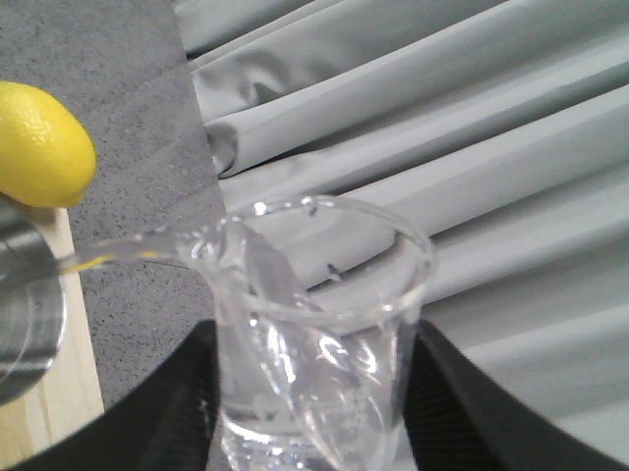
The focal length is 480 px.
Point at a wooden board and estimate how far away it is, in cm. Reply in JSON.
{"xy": [64, 401], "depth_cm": 30.8}
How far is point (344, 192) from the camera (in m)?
0.654
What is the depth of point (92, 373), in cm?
33.7
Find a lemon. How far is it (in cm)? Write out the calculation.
Location: (46, 147)
Edge pixels: (48, 93), (48, 206)
Apparent size = 206 - 93 = 113 px
Actual size ≈ 7.1 cm
Depth = focal length × actual size / apparent size = 480 × 7.1 / 113 = 30.2 cm
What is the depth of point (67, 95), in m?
0.448
